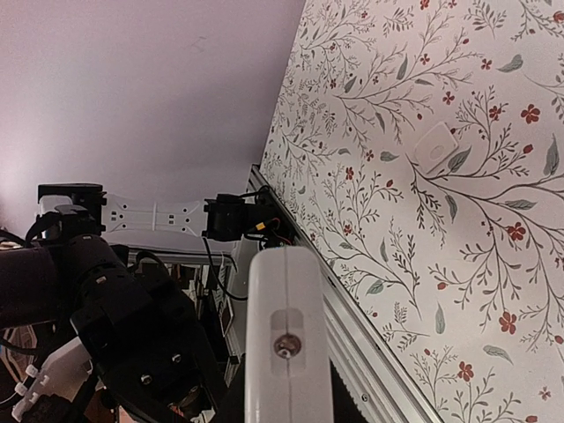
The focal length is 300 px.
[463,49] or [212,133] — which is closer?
[463,49]

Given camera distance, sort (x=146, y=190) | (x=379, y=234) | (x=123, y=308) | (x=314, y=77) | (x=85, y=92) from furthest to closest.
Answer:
(x=146, y=190) > (x=85, y=92) > (x=314, y=77) > (x=379, y=234) > (x=123, y=308)

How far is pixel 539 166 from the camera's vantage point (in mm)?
172

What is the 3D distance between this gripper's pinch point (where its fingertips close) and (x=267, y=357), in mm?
36

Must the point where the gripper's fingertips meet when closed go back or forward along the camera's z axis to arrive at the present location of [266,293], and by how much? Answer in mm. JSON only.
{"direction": "back", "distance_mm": 22}

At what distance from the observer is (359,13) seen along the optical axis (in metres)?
0.39

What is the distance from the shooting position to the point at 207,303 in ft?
4.39

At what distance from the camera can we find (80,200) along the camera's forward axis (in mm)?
419

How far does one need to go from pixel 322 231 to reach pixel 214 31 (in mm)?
507

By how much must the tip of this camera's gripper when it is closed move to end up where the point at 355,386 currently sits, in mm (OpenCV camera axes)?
(94, 180, 251)

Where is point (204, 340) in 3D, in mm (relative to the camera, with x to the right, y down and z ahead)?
(-45, 73, 154)

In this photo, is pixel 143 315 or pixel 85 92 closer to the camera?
pixel 143 315

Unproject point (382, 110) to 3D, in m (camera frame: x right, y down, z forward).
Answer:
(0.124, -0.124, 0.348)

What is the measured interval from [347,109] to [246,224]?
0.29 meters

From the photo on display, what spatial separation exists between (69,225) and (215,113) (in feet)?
1.76

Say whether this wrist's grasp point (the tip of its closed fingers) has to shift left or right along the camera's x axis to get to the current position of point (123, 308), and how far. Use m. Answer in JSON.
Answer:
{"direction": "left", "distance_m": 0.084}

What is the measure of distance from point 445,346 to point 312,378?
247 mm

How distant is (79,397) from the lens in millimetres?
121

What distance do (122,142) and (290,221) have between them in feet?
1.49

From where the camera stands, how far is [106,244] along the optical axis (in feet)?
0.71

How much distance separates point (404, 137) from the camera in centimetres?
31.4

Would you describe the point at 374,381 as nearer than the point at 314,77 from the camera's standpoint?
Yes

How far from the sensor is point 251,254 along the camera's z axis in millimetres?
742

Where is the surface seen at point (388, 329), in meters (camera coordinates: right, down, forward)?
(0.119, 0.135, 0.311)

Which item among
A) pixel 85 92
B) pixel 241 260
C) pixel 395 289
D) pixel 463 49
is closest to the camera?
pixel 463 49

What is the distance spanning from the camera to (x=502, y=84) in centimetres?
19.8

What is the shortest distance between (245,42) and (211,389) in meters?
0.69
